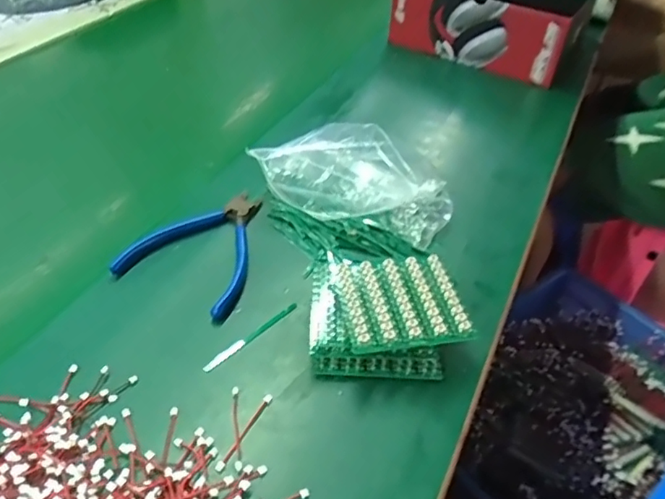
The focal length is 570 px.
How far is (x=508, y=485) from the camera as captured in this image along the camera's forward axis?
2.519ft

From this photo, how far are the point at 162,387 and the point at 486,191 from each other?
1.202ft

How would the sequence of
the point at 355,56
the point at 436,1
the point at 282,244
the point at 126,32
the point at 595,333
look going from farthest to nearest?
the point at 355,56 → the point at 126,32 → the point at 595,333 → the point at 436,1 → the point at 282,244

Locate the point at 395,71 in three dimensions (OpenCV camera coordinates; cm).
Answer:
(9.0, -25.4, 81.1)

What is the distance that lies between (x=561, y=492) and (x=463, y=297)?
0.465 metres

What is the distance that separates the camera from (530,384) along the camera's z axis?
0.841 meters

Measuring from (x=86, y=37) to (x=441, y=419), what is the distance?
0.986 m

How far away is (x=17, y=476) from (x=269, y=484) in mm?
141

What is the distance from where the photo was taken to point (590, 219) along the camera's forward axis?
1131 millimetres

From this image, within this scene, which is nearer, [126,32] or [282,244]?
[282,244]

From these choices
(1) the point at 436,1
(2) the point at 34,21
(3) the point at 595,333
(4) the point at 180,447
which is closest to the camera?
(4) the point at 180,447

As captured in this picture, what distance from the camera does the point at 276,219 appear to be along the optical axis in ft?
1.700

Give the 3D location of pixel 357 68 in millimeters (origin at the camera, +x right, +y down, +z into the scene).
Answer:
(64, -465, 1463)

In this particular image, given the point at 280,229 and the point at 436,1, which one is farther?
the point at 436,1

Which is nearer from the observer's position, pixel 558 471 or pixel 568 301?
pixel 558 471

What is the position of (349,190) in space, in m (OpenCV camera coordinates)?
(0.016, -0.055, 0.528)

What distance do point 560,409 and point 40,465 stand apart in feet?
2.330

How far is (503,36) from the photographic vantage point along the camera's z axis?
74.5cm

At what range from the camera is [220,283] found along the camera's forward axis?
0.449 m

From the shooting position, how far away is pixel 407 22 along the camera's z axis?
79.1 cm

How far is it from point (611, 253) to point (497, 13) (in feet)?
2.249

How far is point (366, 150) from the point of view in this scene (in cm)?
52.1

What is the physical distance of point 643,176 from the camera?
1038 mm
